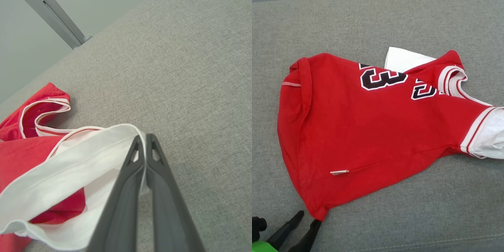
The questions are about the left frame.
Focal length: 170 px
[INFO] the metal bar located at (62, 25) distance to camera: 57.2 cm
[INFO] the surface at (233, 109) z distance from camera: 14.2 cm
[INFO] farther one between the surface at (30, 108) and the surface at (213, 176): The surface at (30, 108)
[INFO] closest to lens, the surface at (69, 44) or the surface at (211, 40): The surface at (211, 40)
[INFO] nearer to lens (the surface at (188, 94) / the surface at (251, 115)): The surface at (251, 115)
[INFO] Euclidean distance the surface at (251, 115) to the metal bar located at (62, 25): 62.7 cm
